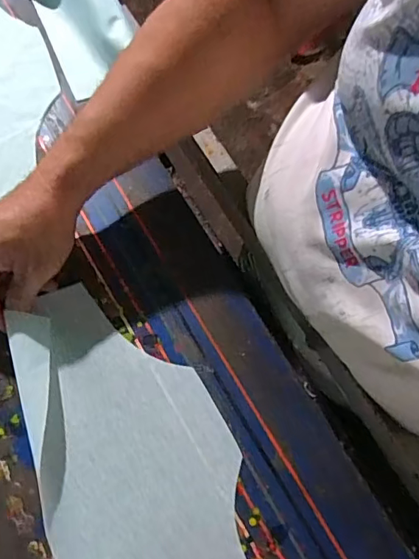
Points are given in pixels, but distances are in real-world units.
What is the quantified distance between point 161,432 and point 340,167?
26.9 cm

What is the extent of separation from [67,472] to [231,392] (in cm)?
16.0

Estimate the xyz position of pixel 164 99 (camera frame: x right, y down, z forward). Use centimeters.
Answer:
(-3.7, -14.6, 40.5)

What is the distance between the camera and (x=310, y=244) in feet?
1.163

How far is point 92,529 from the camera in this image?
0.390 metres

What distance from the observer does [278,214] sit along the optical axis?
0.388m

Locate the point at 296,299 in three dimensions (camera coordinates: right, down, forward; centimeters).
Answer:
(7.1, 1.7, 39.5)

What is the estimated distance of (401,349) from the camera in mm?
312

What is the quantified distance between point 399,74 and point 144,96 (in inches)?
8.21

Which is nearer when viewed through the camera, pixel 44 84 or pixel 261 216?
pixel 261 216

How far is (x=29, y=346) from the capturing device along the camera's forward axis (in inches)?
16.53

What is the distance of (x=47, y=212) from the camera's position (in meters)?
0.398

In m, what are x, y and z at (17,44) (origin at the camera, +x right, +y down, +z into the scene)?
(-0.216, -0.261, 0.556)

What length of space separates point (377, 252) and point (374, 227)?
17 millimetres

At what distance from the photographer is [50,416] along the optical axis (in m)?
0.412

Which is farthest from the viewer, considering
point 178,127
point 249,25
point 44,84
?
point 44,84

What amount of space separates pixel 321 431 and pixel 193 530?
5.76 inches

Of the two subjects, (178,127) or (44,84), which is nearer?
(178,127)

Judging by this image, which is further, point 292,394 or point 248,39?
point 292,394

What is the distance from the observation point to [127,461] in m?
0.418

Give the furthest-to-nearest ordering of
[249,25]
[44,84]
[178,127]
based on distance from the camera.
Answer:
[44,84] > [178,127] > [249,25]

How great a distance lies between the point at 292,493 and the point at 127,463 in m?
0.149

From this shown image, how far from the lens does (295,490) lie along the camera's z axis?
420 millimetres
